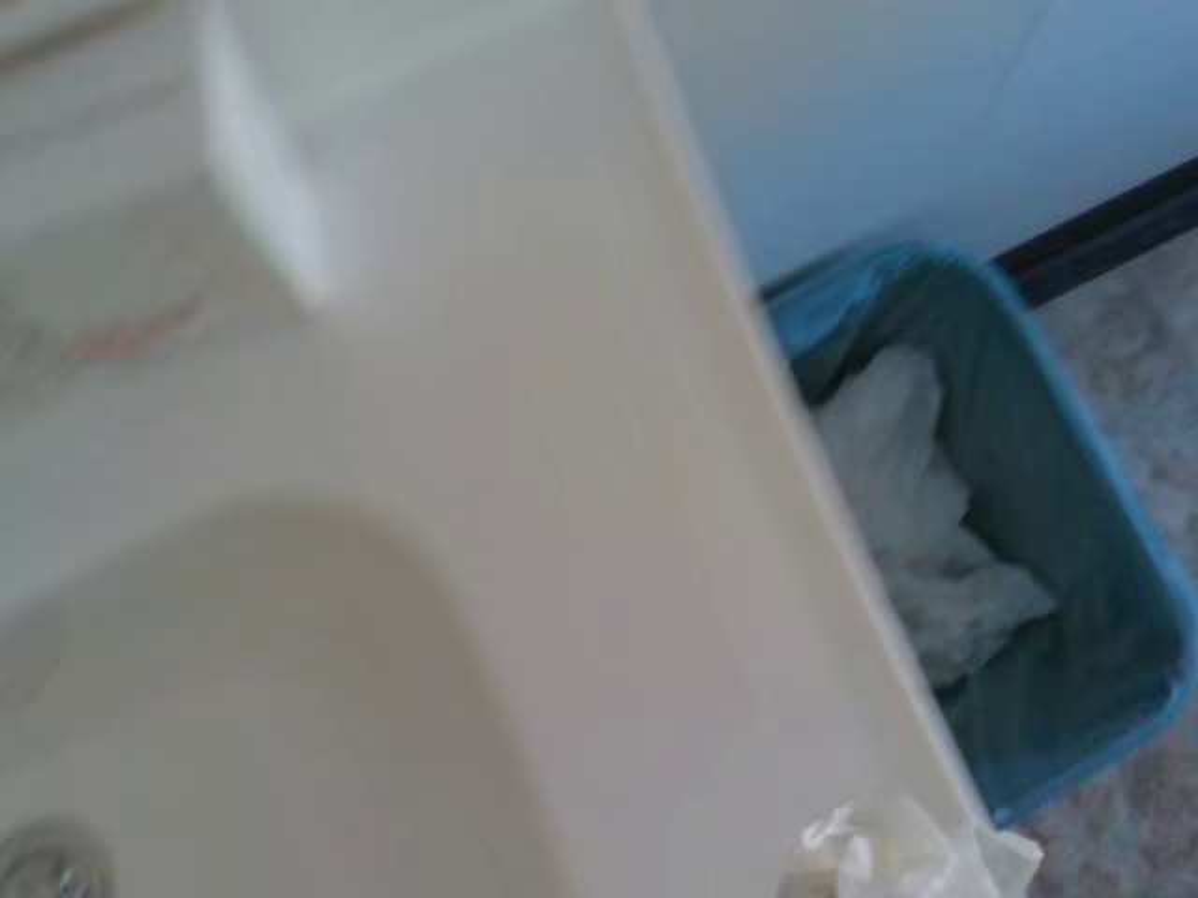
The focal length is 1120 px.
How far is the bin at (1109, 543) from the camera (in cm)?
75.6
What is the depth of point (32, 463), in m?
0.429
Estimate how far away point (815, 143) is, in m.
0.618
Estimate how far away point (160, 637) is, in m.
0.443
